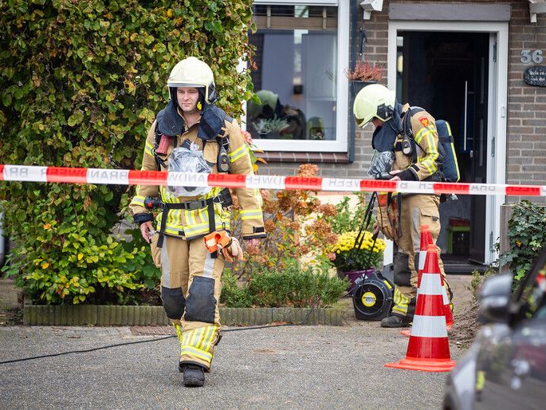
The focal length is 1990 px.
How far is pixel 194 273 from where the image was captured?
12108mm

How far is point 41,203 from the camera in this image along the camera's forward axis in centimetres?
1612

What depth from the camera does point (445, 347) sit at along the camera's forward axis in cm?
1299

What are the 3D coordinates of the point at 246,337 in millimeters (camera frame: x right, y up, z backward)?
(-206, -1039, -15565)

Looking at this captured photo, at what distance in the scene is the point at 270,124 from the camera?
23562 millimetres

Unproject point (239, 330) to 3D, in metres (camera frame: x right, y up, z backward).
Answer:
(-0.27, -1.02, -16.19)

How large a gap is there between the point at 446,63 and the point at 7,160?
934cm

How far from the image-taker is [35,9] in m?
15.7

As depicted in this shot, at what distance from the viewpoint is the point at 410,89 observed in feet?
80.7

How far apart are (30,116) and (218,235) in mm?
4190

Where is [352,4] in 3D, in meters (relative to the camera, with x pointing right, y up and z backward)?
(0.92, 2.32, -22.97)

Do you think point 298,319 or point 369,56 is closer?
point 298,319

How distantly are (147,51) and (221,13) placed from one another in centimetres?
85

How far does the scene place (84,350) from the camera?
46.3 feet

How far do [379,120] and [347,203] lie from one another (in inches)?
213

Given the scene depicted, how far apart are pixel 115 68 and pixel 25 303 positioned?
211 cm

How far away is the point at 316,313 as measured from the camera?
1693cm

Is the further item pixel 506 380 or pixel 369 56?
pixel 369 56

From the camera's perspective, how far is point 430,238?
1417 centimetres

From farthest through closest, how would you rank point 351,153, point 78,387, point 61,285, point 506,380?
point 351,153, point 61,285, point 78,387, point 506,380

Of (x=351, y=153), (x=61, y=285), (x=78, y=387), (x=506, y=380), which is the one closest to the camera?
(x=506, y=380)

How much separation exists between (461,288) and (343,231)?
4.79ft

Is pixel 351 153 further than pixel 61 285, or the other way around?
pixel 351 153
